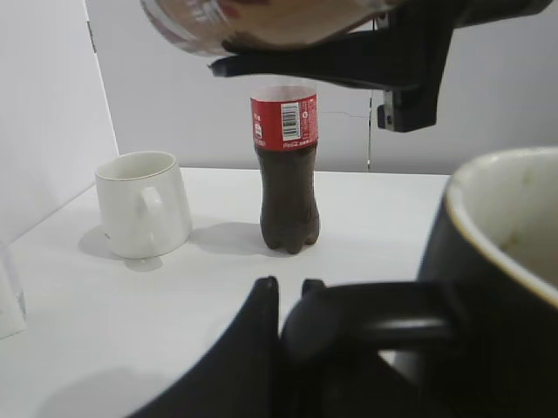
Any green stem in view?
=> no
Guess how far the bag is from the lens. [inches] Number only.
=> no bag in this image
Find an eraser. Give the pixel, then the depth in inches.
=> no eraser visible
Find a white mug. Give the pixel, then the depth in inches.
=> (144,205), 16.1 inches
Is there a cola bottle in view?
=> yes
